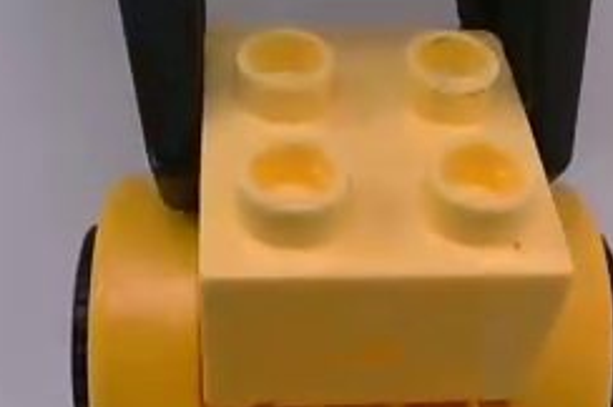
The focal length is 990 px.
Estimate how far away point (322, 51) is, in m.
0.100
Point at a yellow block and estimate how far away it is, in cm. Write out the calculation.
Location: (383, 257)
Opposite edges: (198, 218), (555, 211)
Size in pixels = sqrt((555 - 198)^2 + (218 - 211)^2) = 357 px
Actual size: about 3.2 cm
Distance = focal length * actual size / size in pixels = 990 * 3.2 / 357 = 8.9 cm
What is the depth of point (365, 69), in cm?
10.3
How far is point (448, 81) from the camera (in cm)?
9.7
